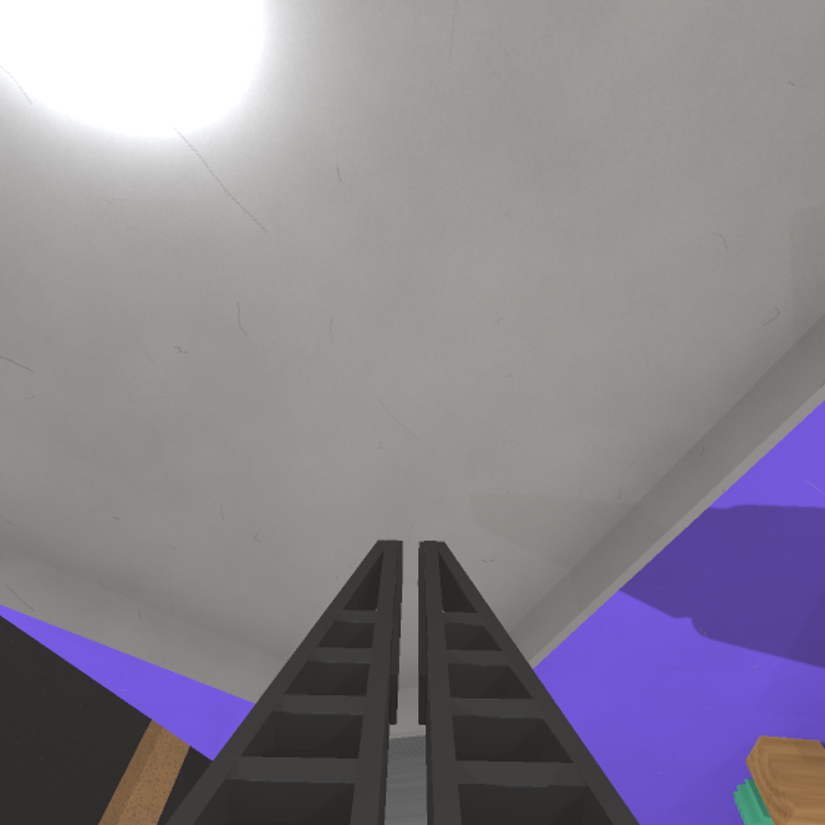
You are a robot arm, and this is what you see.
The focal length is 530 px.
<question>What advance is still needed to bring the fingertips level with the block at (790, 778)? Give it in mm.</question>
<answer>39</answer>
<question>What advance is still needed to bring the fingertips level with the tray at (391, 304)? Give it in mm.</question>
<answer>27</answer>
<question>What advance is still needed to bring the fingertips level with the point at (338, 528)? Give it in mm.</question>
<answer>42</answer>
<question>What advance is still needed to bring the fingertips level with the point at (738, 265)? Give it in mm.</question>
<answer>20</answer>
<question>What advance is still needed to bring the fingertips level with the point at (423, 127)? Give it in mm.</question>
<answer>19</answer>
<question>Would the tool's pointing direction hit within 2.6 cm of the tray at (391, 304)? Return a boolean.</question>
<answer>false</answer>
